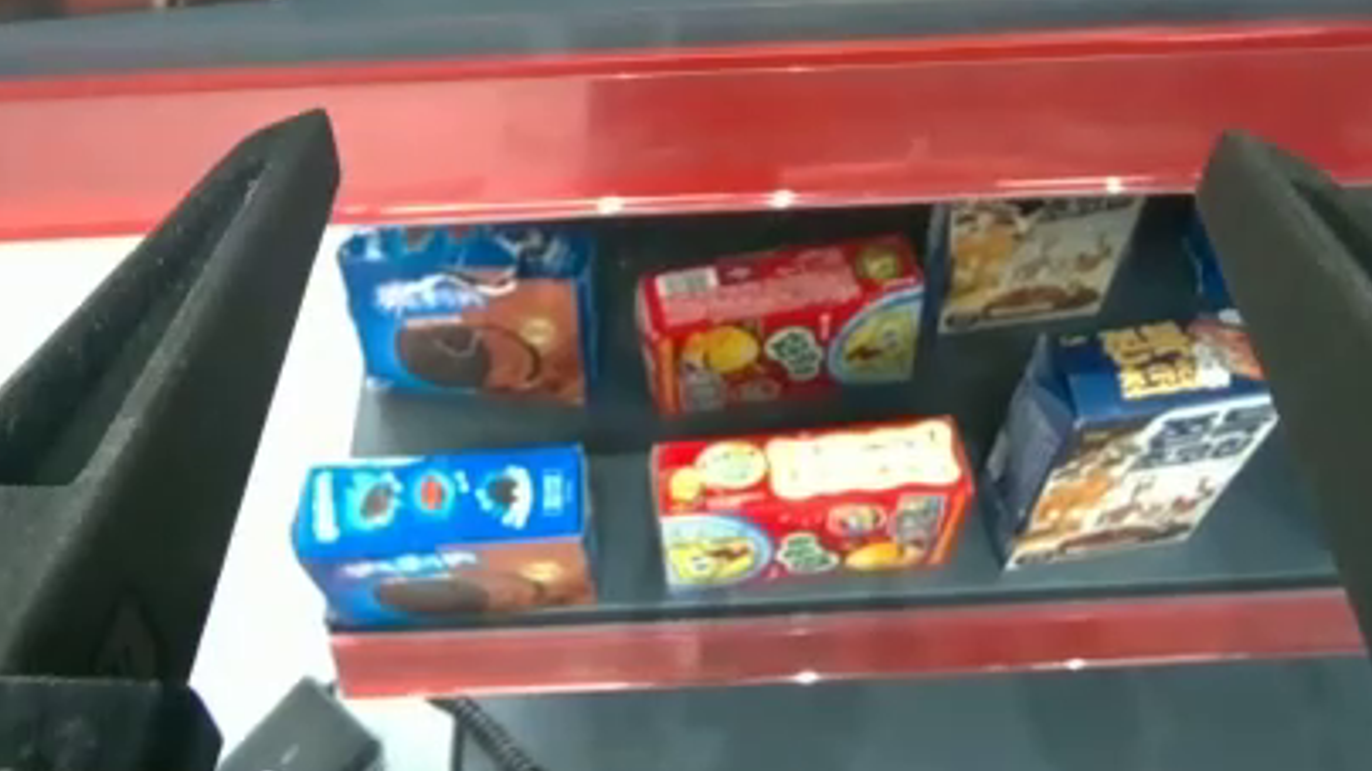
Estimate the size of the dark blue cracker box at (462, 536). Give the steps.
True span ≈ 13.7 cm
Endpoints: (297, 549), (588, 527)
Apparent span = √((588 − 297)² + (549 − 527)²) = 292 px
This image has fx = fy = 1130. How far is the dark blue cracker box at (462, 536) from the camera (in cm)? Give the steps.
Depth = focal length × true span / apparent span = 1130 × 13.7 / 292 = 53.0 cm
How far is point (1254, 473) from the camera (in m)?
0.606
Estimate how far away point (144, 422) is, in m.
0.082
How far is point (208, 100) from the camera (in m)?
0.273
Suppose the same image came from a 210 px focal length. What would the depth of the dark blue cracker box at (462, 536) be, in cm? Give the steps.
Depth = focal length × true span / apparent span = 210 × 13.7 / 292 = 9.9 cm
